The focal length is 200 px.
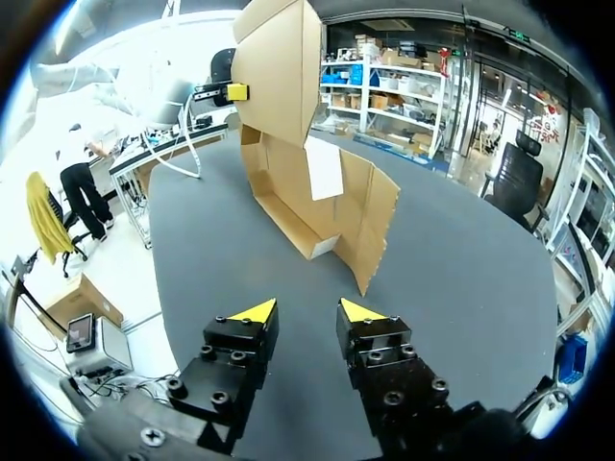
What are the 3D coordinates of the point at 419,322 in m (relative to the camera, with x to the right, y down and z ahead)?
(0.119, 0.099, 0.180)

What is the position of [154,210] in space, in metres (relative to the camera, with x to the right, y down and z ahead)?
(-0.338, -0.044, 0.345)

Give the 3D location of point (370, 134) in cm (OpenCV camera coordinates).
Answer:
(87.7, -138.3, 259.6)

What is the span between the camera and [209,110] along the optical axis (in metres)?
2.273

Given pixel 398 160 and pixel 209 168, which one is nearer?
pixel 209 168

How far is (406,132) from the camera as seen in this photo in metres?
2.509

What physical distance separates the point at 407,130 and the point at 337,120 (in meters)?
1.262

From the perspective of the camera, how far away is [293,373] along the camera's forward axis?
147 mm

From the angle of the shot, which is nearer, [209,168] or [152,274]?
[209,168]

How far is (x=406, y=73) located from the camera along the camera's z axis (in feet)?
6.234

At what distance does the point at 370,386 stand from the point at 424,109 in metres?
3.063

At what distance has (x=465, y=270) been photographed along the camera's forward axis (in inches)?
9.07

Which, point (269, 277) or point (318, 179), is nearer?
point (318, 179)

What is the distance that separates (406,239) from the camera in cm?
28.4

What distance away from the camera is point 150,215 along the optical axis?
1.094ft

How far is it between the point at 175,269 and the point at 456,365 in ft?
1.192

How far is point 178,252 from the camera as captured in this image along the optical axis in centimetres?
25.6

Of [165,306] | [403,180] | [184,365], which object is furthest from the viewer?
[403,180]

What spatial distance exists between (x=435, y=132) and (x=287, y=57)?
2555 mm

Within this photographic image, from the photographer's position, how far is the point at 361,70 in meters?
2.236

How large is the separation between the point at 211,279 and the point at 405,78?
2.980 metres

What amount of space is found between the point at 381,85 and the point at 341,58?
966mm

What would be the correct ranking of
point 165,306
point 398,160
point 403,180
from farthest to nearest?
1. point 398,160
2. point 403,180
3. point 165,306
